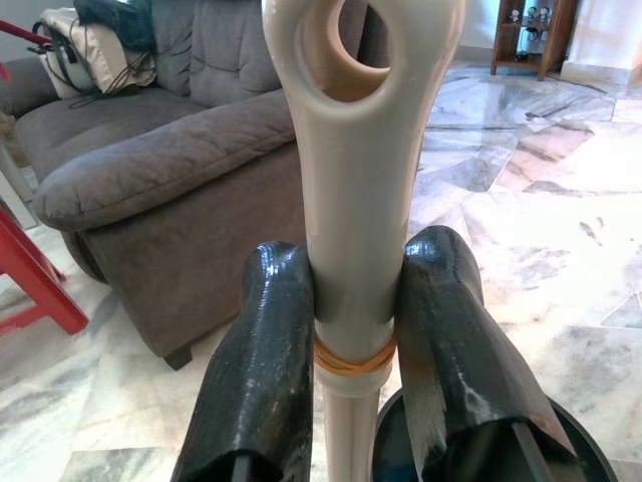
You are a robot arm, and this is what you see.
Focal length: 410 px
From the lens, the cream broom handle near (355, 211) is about 7 cm away.
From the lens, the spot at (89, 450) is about 84 cm away.
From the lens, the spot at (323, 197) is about 7 cm away.
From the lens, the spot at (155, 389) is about 93 cm away.
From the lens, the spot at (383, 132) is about 6 cm away.
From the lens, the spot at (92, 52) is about 137 cm away.
